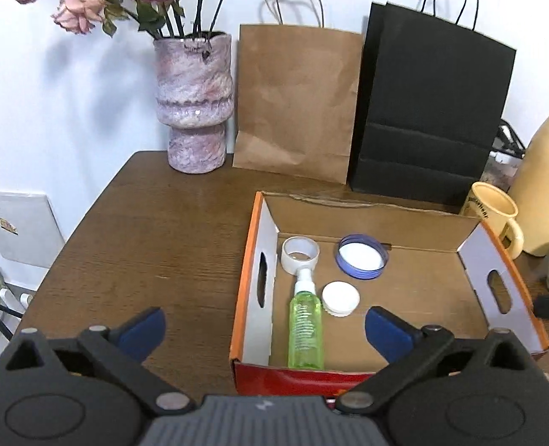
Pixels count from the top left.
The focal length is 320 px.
Point [256, 76] is how far from the camera?
1: 0.911 m
2: 0.491 m
Answer:
2: 0.491 m
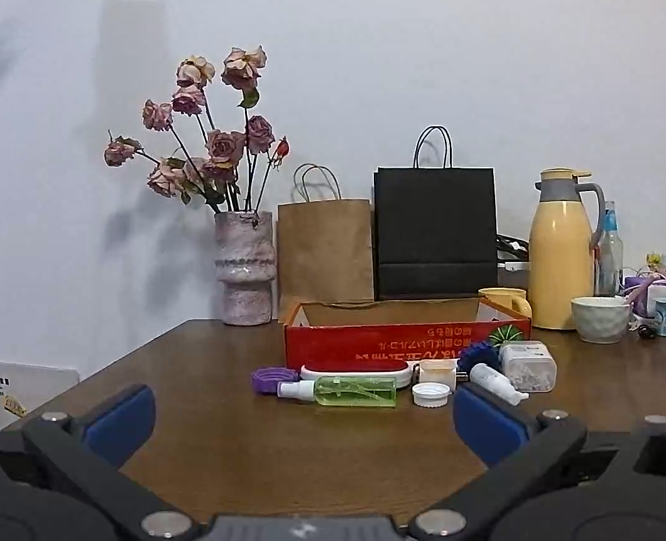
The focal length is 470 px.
Point [379, 212] is how far from the camera?
1: 0.670 m
2: 0.952 m
Answer:
2: 0.952 m
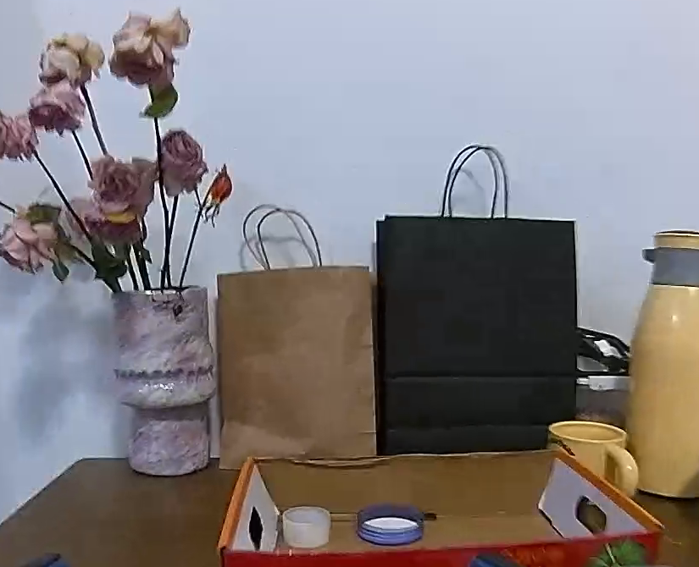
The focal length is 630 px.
Point [52, 195] is how far from the camera?
1: 0.392 m
2: 1.838 m
3: 0.849 m
Answer:
3: 0.849 m
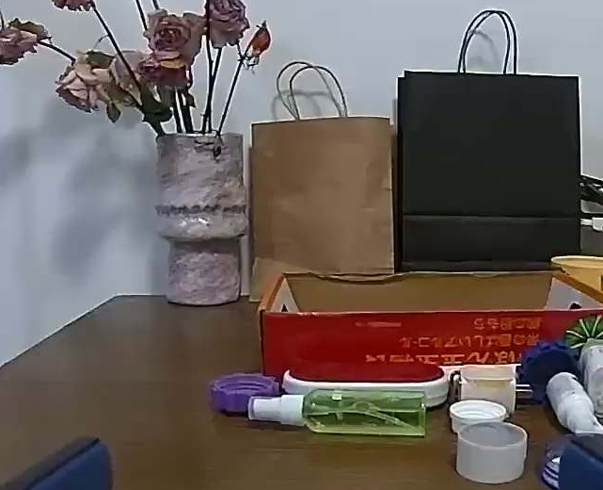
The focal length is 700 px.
Point [445, 474] is how far from the camera?
1: 0.250 m
2: 0.422 m
3: 0.148 m
Answer:
2: 0.422 m
